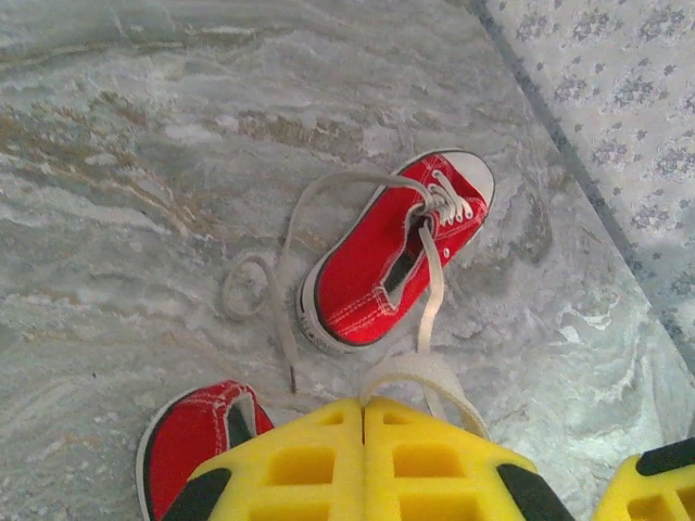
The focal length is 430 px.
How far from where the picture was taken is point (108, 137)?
0.26 m

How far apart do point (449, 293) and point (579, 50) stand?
0.50 meters

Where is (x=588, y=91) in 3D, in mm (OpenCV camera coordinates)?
(359, -259, 643)

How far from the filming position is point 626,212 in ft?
2.17

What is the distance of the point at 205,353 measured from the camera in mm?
245

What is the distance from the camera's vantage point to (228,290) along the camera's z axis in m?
0.27

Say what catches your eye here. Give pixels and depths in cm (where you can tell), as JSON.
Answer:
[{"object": "shoe", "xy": [375, 266], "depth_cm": 27.1}, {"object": "white lace", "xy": [436, 284]}]

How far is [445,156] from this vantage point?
0.39m

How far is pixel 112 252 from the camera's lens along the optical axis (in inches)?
9.32

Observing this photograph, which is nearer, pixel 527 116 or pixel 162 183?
pixel 162 183

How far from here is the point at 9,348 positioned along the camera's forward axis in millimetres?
197

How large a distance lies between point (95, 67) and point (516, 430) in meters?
0.42

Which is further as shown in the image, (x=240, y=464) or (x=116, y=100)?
(x=116, y=100)

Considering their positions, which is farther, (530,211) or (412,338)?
(530,211)

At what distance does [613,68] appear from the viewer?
2.007ft

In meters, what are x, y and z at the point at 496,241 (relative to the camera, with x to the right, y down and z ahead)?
(0.152, -0.021, 0.448)

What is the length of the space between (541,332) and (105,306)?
38.7cm

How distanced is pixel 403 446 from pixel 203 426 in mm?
131
